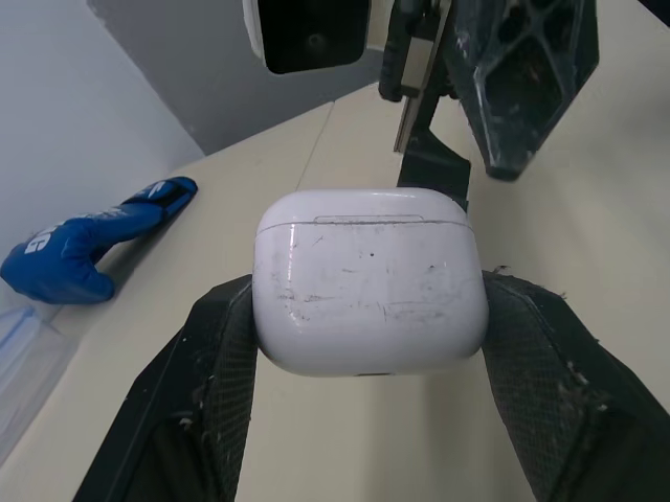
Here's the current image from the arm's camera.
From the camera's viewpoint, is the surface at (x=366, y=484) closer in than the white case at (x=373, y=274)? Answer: no
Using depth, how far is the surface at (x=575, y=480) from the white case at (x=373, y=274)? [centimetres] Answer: 4.8 centimetres
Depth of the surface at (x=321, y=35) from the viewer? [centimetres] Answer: 14.6 centimetres
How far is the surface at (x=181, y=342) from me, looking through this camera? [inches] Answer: 2.7 inches
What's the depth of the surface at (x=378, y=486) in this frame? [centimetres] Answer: 20.3 centimetres
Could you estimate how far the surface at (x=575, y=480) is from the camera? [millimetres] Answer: 61 millimetres
